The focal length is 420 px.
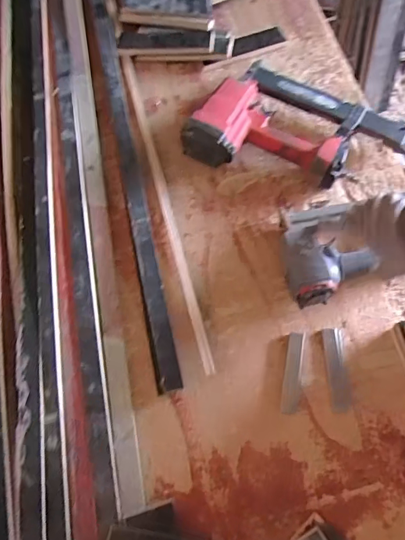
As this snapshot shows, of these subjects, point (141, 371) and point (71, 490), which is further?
point (141, 371)

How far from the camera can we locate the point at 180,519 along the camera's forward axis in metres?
0.529

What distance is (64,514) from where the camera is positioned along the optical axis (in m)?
0.517

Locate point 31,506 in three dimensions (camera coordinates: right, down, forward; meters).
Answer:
(-0.204, 0.281, 0.504)

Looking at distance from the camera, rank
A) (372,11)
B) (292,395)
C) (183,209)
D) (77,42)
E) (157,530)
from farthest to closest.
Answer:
1. (372,11)
2. (77,42)
3. (183,209)
4. (292,395)
5. (157,530)

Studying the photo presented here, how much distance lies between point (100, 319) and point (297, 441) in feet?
1.057

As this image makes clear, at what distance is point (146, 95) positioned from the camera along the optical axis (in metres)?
0.843

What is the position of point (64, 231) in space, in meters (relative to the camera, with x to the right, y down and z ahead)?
(-0.215, -0.060, 0.665)

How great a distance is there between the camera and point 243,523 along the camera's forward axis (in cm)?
53.5

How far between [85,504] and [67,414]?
11.0 cm

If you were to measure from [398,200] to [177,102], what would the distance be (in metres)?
0.463

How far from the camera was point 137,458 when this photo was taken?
55.8 cm

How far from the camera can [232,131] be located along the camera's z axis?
690 millimetres

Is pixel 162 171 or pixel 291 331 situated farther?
pixel 162 171

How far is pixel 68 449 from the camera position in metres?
0.540

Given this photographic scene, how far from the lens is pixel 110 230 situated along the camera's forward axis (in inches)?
27.50

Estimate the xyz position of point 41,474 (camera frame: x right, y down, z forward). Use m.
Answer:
(-0.198, 0.252, 0.523)

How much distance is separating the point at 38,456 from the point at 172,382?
0.188m

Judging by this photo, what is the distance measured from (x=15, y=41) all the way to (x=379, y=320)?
87.0cm

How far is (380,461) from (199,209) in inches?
17.86

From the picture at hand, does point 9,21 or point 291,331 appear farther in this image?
point 9,21

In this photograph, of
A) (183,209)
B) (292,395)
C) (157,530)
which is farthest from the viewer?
(183,209)

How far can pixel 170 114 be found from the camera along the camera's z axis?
0.790 m
